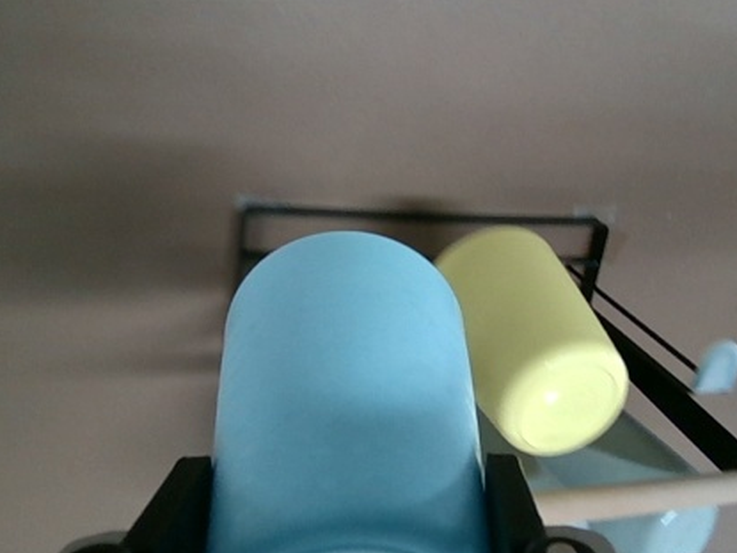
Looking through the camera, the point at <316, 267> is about 6.9 inches away.
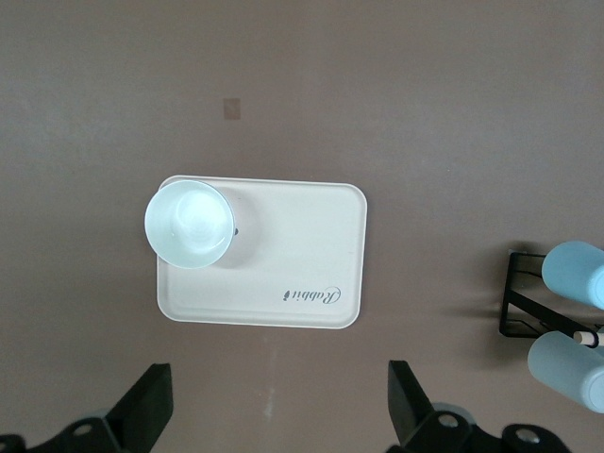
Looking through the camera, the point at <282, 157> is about 21.0 inches away.
